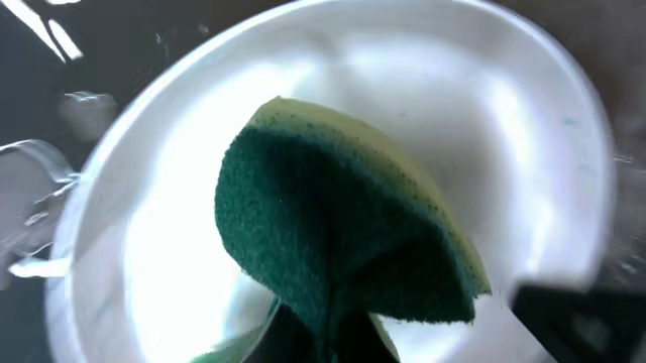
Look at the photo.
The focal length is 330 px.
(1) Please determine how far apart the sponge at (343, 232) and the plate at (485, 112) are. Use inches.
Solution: 3.2 in
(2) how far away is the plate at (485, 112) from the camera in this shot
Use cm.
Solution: 12.1 cm
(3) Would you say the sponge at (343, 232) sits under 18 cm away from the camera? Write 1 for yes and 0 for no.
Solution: 1
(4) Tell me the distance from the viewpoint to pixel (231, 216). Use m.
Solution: 0.084 m
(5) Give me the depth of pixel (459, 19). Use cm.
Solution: 10.7 cm
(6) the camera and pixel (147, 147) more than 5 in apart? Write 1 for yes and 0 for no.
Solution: 0
